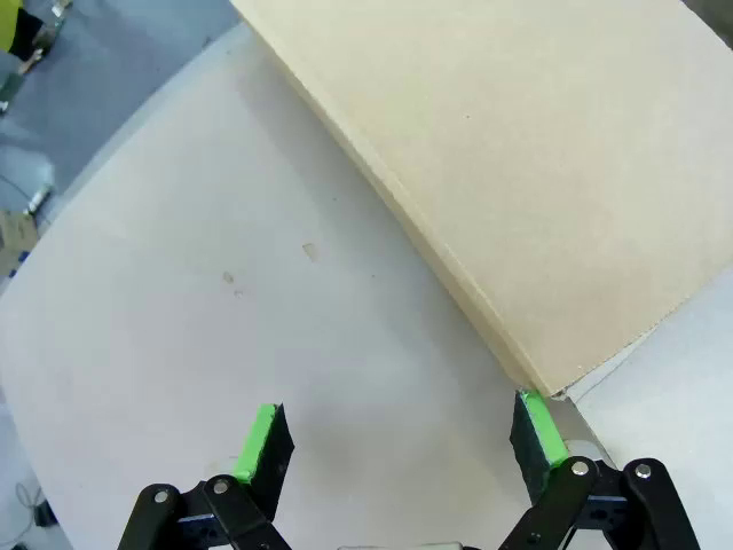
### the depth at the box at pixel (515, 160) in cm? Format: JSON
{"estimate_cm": 12.4}

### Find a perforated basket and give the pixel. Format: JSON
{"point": null}

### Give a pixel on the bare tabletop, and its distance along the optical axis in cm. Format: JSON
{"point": [230, 288], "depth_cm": 26.6}

